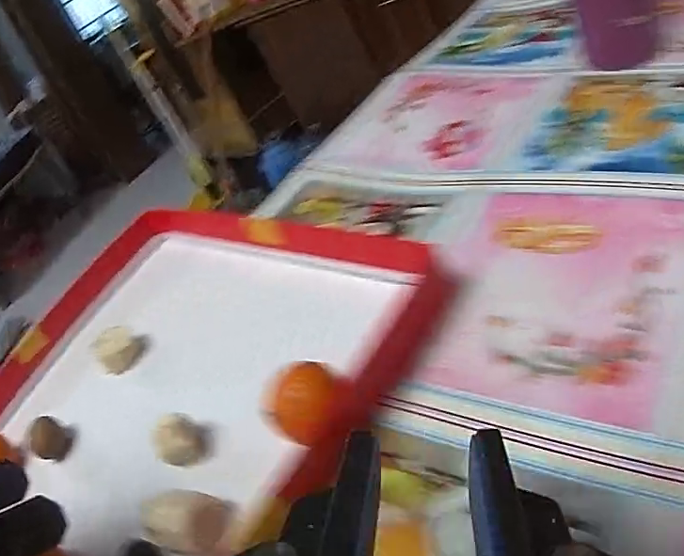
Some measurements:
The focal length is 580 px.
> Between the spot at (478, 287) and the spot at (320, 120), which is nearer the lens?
The spot at (478, 287) is nearer the lens.
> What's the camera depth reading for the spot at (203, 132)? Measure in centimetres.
220.9 centimeters from the camera.
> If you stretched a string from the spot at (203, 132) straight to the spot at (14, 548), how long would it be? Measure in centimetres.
The distance is about 219.5 centimeters.
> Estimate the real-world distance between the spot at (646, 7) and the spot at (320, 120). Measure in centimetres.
roughly 145.1 centimeters
